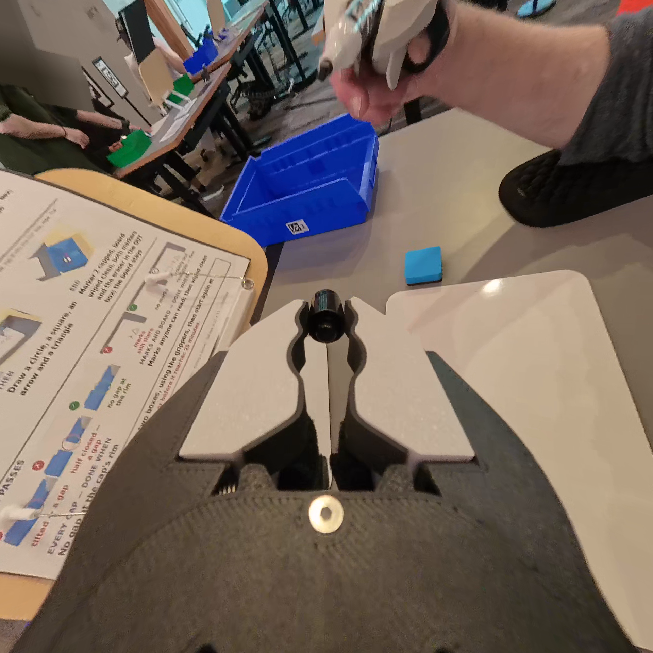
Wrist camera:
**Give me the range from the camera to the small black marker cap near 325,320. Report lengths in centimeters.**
12.3

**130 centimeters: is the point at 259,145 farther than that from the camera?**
Yes.

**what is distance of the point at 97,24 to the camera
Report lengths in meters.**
4.449

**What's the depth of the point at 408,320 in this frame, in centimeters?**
37.9

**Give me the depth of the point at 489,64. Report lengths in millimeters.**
273

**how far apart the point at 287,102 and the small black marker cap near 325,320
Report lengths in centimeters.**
426.1

